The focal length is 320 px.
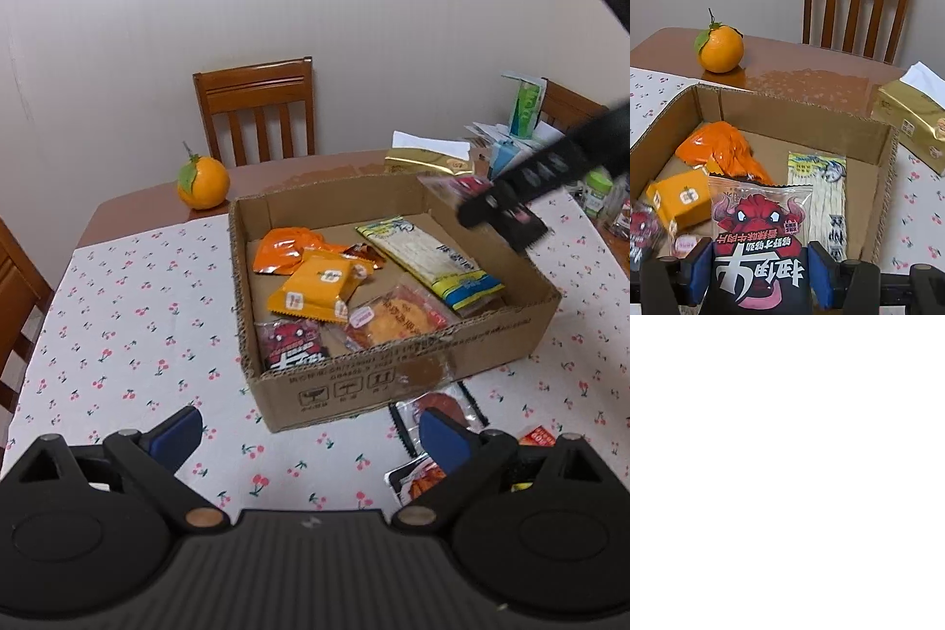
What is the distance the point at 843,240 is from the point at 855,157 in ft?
0.41

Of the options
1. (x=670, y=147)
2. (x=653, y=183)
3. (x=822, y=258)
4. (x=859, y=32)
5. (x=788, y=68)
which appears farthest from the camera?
(x=859, y=32)

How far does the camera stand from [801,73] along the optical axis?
1.736ft

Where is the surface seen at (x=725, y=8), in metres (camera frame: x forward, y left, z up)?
(1.292, 0.263, 0.667)

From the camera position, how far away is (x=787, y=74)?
52.6cm

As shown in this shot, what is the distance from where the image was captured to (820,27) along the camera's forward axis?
116.4cm

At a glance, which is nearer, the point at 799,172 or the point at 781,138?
the point at 799,172

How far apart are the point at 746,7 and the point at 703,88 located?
1047mm

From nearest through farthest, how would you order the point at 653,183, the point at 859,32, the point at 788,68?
1. the point at 653,183
2. the point at 788,68
3. the point at 859,32

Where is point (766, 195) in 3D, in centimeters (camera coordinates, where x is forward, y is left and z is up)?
(14.8, 0.9, -1.8)

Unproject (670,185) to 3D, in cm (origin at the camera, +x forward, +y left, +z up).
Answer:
(30.0, 11.6, -2.7)

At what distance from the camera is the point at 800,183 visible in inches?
13.35

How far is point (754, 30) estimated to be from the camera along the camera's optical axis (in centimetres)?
133.5

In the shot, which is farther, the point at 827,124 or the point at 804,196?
the point at 827,124

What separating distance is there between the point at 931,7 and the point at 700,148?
104.9cm

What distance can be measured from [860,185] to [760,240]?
24.4 cm

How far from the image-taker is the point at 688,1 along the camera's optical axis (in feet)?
4.34

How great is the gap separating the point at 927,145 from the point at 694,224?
0.955 ft

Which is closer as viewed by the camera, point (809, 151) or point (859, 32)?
point (809, 151)

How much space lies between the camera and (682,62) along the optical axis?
550 millimetres

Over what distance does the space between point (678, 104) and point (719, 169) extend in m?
0.10

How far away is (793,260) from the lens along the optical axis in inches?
5.01

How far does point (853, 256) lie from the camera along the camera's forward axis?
0.965ft
